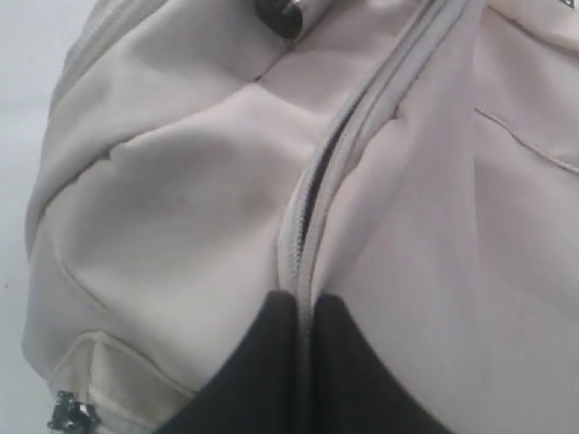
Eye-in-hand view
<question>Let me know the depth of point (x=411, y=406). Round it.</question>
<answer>About 8 centimetres.</answer>
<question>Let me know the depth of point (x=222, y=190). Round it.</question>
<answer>About 16 centimetres.</answer>
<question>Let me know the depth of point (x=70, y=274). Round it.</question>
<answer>About 15 centimetres.</answer>
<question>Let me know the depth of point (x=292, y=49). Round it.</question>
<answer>About 20 centimetres.</answer>
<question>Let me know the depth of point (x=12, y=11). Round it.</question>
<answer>About 38 centimetres.</answer>
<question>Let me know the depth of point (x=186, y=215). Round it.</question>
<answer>About 15 centimetres.</answer>
